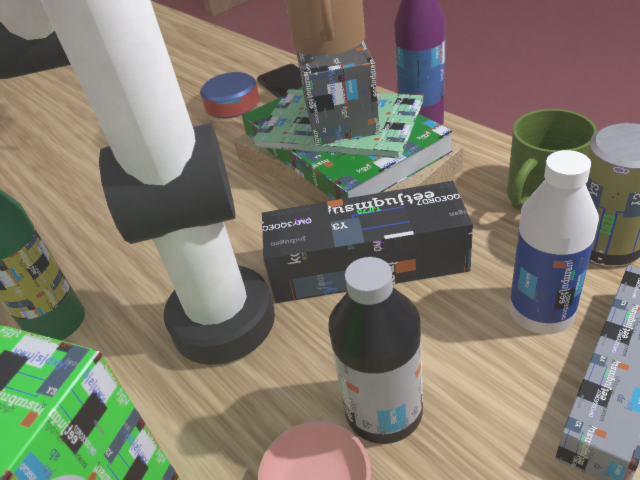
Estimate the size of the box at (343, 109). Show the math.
True span ≈ 9.2 cm
Edges: (334, 55), (349, 139)
Apparent span = sqrt((349 - 334)^2 + (139 - 55)^2) = 85 px
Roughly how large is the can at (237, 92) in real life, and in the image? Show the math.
True span ≈ 8.2 cm
Edges: (203, 101), (257, 88)
Apparent span = sqrt((257 - 203)^2 + (101 - 88)^2) = 56 px
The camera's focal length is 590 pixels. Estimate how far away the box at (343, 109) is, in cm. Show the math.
Depth = focal length * true span / apparent span = 590 * 9.2 / 85 = 63.9 cm
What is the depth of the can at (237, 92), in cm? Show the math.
Depth = focal length * true span / apparent span = 590 * 8.2 / 56 = 86.4 cm
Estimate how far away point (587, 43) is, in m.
2.212
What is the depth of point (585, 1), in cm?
248.4
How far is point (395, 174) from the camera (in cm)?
64.1
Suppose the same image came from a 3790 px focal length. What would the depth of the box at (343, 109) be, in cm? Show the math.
Depth = focal length * true span / apparent span = 3790 * 9.2 / 85 = 410.2 cm
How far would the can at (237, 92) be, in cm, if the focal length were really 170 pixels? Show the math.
Depth = focal length * true span / apparent span = 170 * 8.2 / 56 = 24.9 cm
